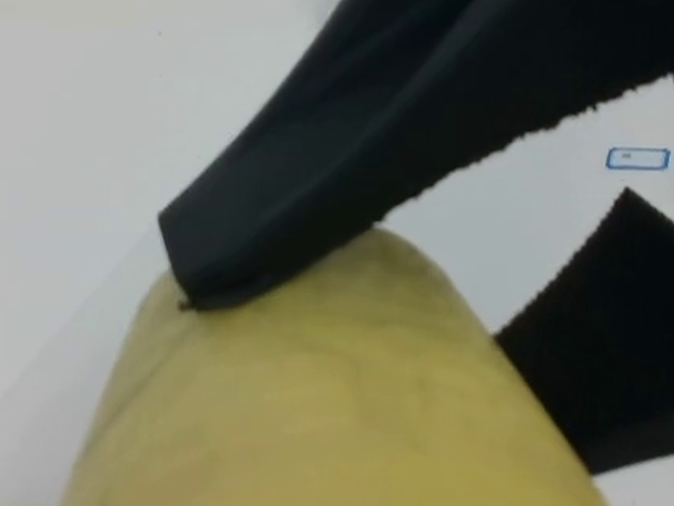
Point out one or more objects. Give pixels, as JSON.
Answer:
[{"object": "small blue-edged label", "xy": [637, 157]}]

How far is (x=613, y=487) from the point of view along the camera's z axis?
1.558 feet

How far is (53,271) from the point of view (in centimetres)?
63.5

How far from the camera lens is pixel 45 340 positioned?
640 millimetres

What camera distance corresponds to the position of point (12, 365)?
0.630 meters

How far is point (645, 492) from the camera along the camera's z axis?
0.469 metres

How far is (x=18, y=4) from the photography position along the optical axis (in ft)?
1.918

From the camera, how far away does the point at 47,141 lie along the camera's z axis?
0.613m
